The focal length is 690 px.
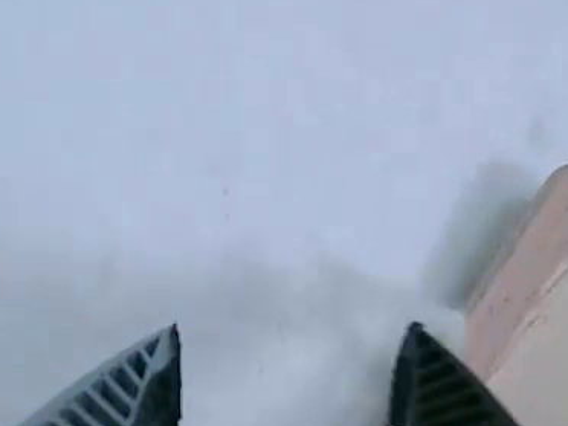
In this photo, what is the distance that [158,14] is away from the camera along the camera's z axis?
0.566 feet

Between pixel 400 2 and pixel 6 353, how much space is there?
128mm

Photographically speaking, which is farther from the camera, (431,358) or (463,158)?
(463,158)

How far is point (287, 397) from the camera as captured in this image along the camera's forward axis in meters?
0.159

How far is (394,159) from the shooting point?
0.166 metres

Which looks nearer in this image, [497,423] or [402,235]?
[497,423]

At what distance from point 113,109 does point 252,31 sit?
3.9cm

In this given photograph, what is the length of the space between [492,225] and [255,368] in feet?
0.209

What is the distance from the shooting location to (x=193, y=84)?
0.557 feet

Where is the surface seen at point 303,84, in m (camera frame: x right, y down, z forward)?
(0.005, -0.031, 0.169)

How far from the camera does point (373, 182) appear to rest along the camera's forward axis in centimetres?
16.5

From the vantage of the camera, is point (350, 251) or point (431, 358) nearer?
point (431, 358)

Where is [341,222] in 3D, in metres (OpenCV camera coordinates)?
(0.013, 0.002, 0.164)

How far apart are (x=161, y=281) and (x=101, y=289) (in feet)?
0.048

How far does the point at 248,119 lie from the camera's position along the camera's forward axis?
16.8cm

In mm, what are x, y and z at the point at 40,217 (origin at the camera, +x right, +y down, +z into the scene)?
(-60, 1, 166)

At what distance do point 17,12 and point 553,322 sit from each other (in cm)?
15.0

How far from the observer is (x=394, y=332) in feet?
0.527

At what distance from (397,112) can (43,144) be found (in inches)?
3.43

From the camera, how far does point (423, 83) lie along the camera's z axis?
6.64 inches

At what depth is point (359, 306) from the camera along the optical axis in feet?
0.530
